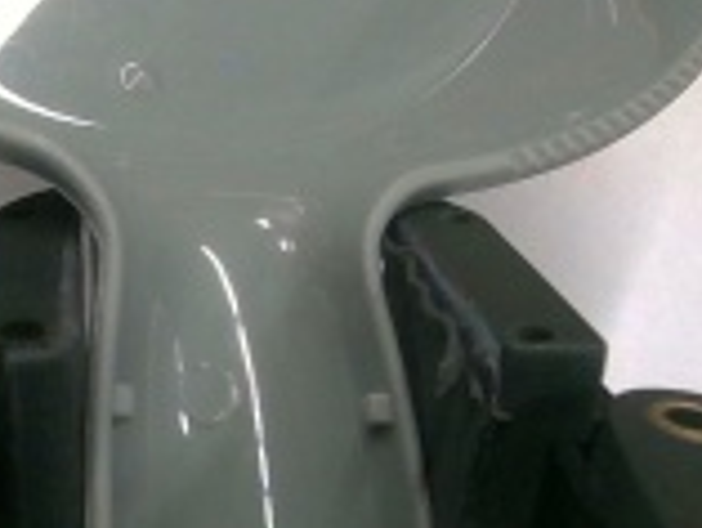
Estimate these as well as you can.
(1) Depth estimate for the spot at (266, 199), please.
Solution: I'd say 4.2 inches.
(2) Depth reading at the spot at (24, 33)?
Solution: Roughly 5.0 inches from the viewpoint.
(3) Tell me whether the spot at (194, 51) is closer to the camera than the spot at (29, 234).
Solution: Nope.
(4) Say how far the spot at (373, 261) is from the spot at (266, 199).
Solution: About 0.6 inches, straight-line.
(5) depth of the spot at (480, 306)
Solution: It's roughly 3.5 inches from the lens.
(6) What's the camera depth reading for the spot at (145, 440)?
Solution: Approximately 3.5 inches.
